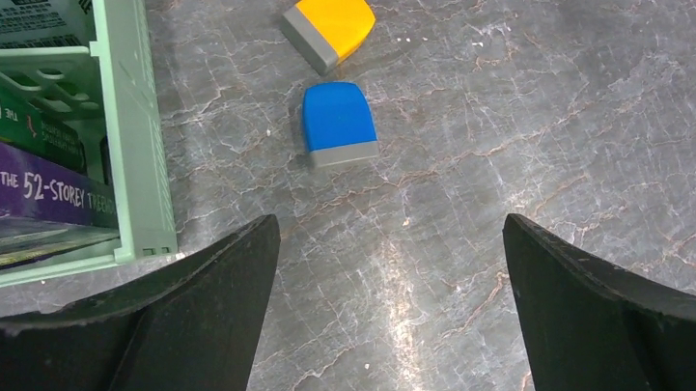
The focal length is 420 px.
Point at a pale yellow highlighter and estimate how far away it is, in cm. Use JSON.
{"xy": [325, 24], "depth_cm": 26.2}
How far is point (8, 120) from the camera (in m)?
0.156
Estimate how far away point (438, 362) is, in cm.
27.4
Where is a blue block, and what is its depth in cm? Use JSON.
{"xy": [337, 119], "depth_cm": 25.5}
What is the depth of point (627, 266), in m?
0.337
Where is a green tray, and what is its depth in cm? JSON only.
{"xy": [78, 79], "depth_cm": 17.9}
